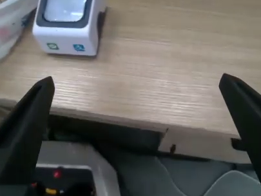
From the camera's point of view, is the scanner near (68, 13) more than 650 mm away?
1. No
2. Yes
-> 1
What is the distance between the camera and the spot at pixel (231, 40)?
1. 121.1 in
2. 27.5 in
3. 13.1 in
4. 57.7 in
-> 3
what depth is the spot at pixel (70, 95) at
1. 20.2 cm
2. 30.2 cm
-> 2
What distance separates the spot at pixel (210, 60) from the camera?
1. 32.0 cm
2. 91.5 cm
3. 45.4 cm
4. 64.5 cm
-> 1
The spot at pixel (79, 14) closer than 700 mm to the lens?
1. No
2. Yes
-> 2
